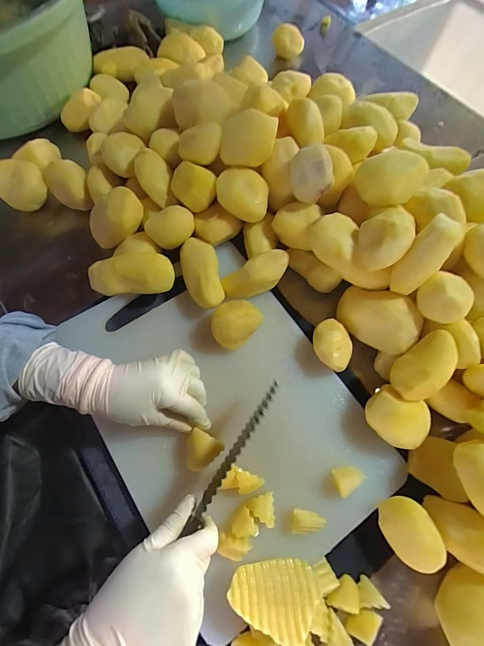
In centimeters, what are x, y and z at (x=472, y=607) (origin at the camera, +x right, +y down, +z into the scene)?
(21.5, 26.6, 29.4)

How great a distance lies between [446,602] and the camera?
306 millimetres

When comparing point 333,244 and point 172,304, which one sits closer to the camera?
point 333,244

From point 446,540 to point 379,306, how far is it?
0.247 metres

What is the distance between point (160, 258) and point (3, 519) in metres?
0.334

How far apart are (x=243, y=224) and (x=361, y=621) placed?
468 mm

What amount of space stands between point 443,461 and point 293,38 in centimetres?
74.7

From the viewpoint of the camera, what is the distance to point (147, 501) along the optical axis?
1.104 feet

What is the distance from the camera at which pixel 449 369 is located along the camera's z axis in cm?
32.4

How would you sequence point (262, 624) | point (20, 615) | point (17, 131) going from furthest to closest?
point (17, 131)
point (20, 615)
point (262, 624)

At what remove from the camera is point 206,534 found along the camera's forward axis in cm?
26.5

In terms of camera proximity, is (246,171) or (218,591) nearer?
(218,591)

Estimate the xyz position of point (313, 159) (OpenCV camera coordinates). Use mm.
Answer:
(87, -198, 378)

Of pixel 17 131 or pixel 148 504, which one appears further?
pixel 17 131

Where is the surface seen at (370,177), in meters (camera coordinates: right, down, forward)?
(0.150, -0.170, 0.365)

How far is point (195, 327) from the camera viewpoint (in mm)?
409

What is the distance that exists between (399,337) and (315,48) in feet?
2.189

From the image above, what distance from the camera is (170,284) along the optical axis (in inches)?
15.49

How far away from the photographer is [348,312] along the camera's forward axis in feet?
1.299

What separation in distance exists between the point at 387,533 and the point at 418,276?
0.275m

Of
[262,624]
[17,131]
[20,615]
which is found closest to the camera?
[262,624]

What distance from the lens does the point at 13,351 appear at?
0.936 ft

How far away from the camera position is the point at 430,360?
333 mm
